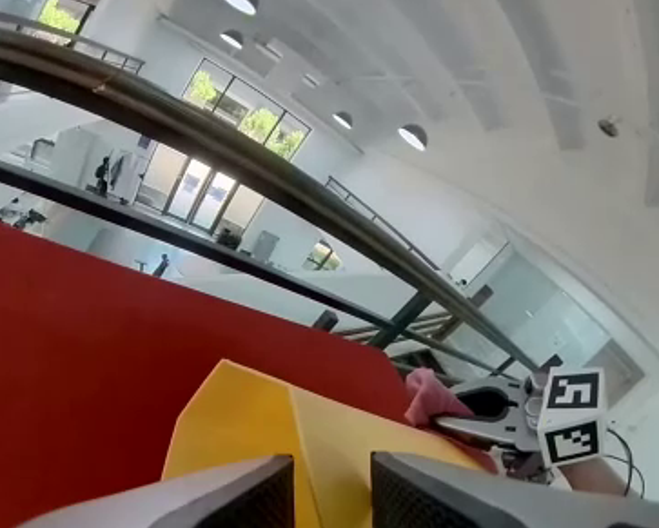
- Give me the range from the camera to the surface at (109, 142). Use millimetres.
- The depth is 4762 mm.
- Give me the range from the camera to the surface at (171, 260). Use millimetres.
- The depth is 4047 mm.
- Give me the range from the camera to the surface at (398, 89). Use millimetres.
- The depth is 4617 mm.
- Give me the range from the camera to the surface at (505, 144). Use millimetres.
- The depth is 3641 mm.
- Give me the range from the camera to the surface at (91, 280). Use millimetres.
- The depth is 321 mm.
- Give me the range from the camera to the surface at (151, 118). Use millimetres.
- The depth is 390 mm.
